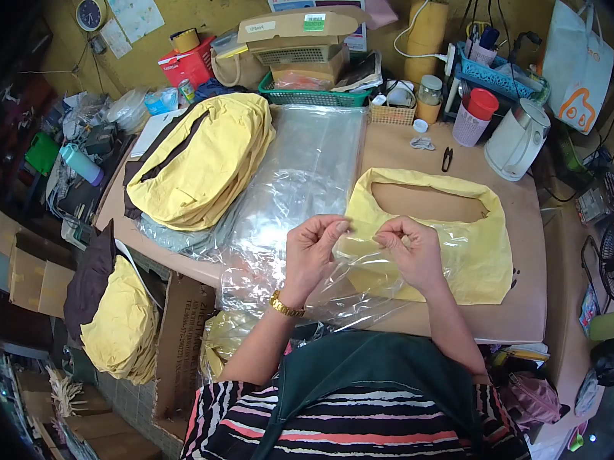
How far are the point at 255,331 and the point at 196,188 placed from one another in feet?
1.086

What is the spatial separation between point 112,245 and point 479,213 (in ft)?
3.558

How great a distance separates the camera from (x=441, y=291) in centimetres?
27.2

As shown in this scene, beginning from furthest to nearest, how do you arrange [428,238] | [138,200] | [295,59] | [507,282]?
[295,59] → [138,200] → [507,282] → [428,238]

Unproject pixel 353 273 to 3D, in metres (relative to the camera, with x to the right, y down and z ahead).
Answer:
(0.085, 0.081, 0.427)

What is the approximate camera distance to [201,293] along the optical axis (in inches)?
34.36

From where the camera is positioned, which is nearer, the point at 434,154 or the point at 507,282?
the point at 507,282

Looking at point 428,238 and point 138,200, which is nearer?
point 428,238

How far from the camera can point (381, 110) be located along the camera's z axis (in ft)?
1.838

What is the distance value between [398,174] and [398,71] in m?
0.417

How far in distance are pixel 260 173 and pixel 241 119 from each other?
14.1 cm

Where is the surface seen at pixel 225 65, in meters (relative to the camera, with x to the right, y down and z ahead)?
(-0.266, -0.519, 0.580)

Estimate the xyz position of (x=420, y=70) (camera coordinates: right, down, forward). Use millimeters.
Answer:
(324, -471, 514)

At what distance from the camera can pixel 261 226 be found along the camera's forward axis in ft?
1.662

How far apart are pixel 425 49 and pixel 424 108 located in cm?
18.8

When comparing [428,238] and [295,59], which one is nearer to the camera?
[428,238]

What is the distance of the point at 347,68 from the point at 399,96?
0.709ft

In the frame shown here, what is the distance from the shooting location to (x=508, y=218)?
42.8 cm

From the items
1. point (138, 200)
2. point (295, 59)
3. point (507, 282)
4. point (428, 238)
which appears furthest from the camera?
point (295, 59)

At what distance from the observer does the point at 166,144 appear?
54.8 cm

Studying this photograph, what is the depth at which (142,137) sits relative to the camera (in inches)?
30.40

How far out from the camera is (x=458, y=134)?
0.517 metres

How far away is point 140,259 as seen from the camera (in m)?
1.507
